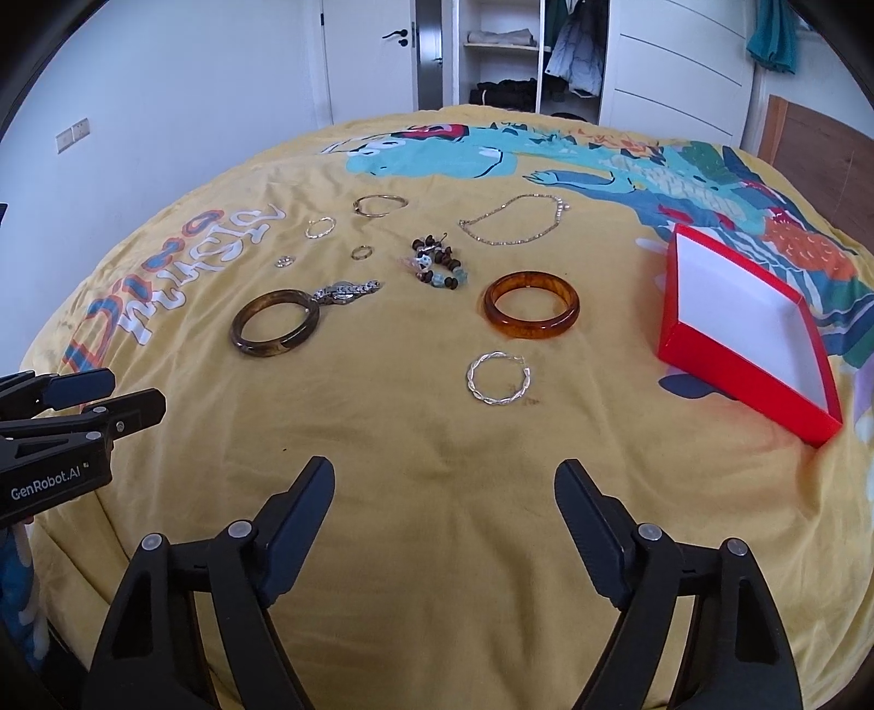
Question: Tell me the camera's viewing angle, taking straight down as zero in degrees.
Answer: 42 degrees

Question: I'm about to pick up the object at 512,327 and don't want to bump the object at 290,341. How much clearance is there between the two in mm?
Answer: 127 mm

